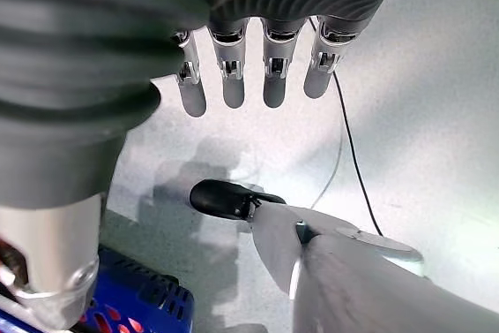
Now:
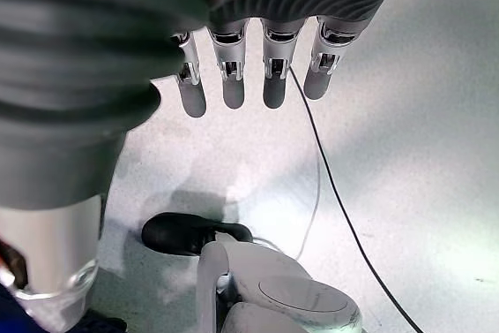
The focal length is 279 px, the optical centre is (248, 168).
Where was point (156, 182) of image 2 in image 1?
[199, 156]
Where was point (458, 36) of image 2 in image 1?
[490, 12]
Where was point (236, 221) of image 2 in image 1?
[273, 192]
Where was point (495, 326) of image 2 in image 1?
out of view
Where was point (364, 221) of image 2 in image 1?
[392, 192]
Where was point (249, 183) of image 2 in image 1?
[284, 157]
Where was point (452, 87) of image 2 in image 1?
[482, 64]
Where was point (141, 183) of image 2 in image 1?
[186, 157]
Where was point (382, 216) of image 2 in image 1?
[410, 188]
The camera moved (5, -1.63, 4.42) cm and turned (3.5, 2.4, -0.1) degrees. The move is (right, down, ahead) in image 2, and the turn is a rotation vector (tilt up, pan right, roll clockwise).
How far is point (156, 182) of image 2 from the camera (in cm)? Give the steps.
Same point in image 1: (199, 156)
Lens distortion: small
Corrected for the turn = (199, 156) rotated by (-3.5, -2.4, 0.1) degrees = (187, 173)
Disparity in x = 187 - 156 = 31 px
Pixels from centre = 187 - 248 = -61 px
Depth = (focal length × move right - pixels from centre × move ahead) / disparity = (279 × 5 - (-61) × 4.42) / 31 = (1395 - (-269.62)) / 31 = 1664.62 / 31 = 53.7 cm
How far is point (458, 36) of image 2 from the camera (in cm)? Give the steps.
Same point in image 1: (490, 12)
Lens distortion: small
Corrected for the turn = (490, 12) rotated by (-3.5, -2.4, 0.1) degrees = (464, 39)
Disparity in x = 464 - 458 = 6 px, too small to triangulate
Depth ≈ 62.6 cm
